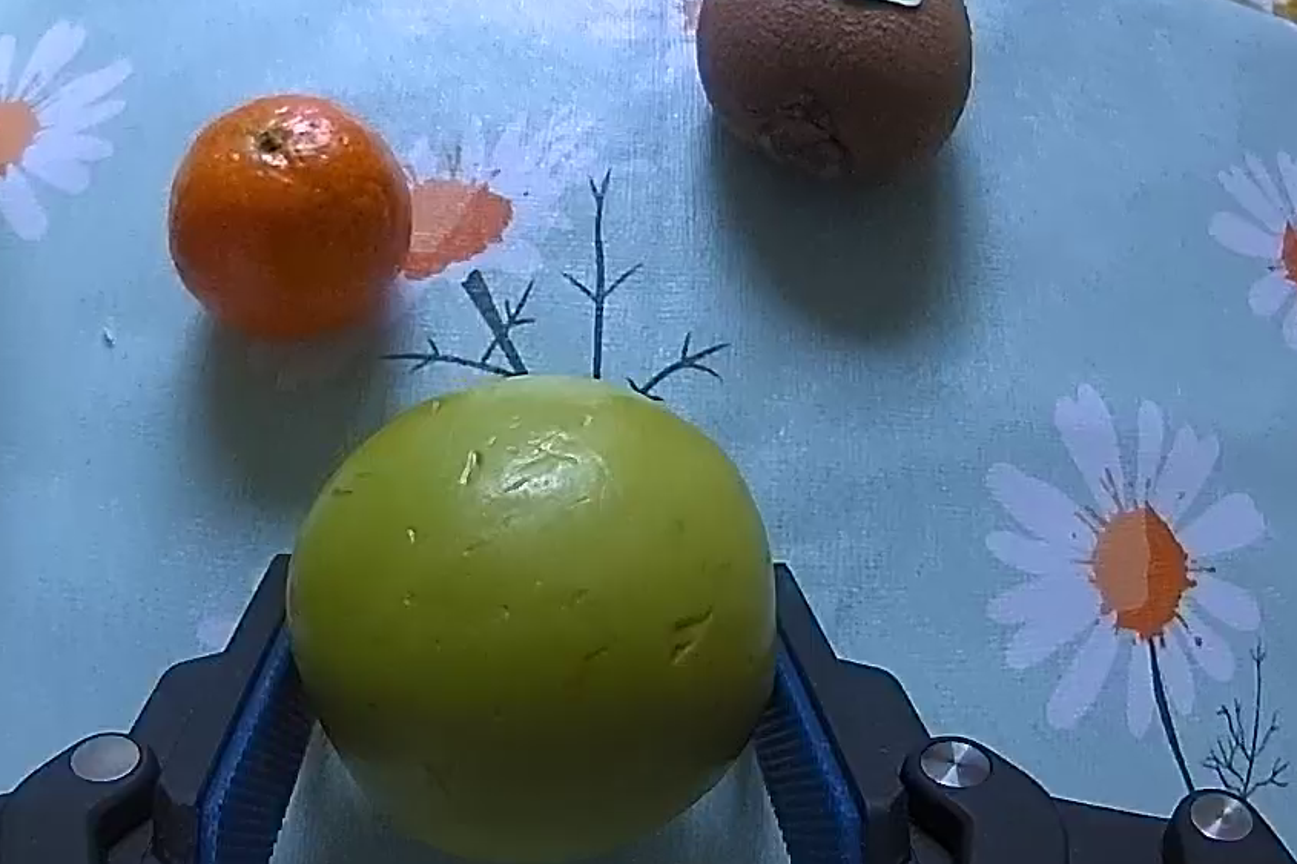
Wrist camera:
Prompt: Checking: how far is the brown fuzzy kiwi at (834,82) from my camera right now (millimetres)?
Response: 140 mm.

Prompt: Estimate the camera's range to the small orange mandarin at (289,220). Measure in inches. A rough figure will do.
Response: 5 in.

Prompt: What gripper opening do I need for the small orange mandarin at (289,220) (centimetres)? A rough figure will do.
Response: 4 cm.

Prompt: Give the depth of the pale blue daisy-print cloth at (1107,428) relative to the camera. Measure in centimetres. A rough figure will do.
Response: 14 cm.

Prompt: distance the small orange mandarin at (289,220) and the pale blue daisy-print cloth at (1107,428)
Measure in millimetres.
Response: 139 mm.

